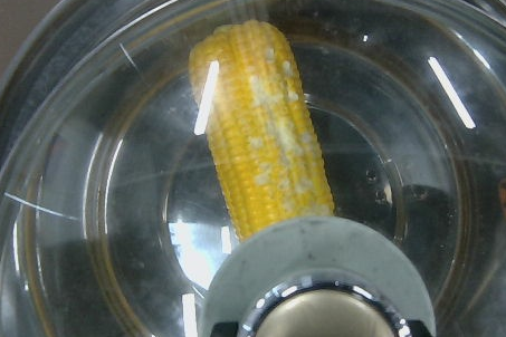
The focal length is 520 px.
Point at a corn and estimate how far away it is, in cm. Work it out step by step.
Location: (253, 115)
Endpoints: (208, 139), (307, 111)
Apparent span = √((307 - 208)² + (139 - 111)²) = 103 px
Actual span ≈ 4.5 cm
Distance = focal length × actual span / apparent span = 520 × 4.5 / 103 = 22.7 cm
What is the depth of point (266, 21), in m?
0.216
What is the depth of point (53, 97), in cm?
19.2
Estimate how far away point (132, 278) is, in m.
0.237
